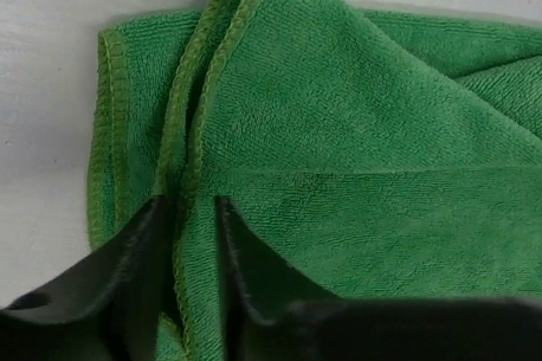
Input: Compared with the jaws, is the green towel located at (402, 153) on the left or the right?
A: right B: left
Output: A
